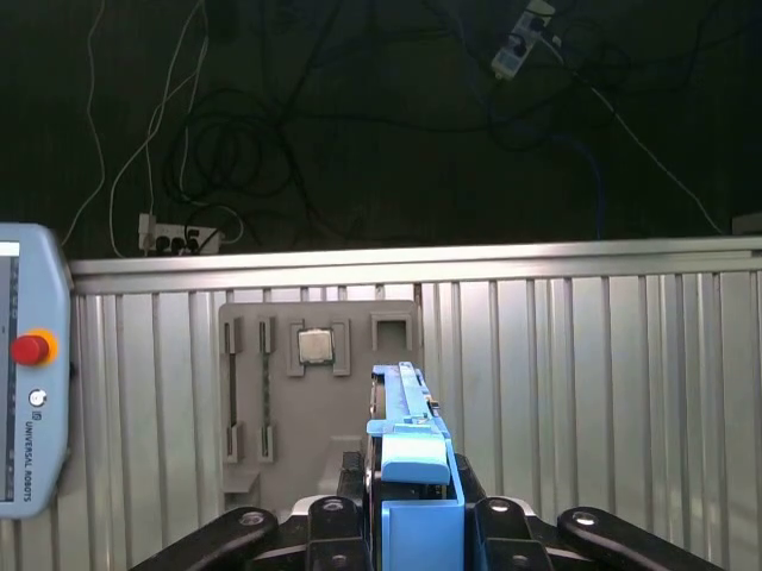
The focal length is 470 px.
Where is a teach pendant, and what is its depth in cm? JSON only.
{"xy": [24, 394], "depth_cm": 45.9}
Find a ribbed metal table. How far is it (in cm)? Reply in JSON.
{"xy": [595, 381], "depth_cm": 49.7}
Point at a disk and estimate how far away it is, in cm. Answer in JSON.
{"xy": [411, 434], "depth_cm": 14.0}
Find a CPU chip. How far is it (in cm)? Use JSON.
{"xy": [316, 345], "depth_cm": 47.5}
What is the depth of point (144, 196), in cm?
131.5
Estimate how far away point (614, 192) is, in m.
1.330
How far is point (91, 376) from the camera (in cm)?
49.5
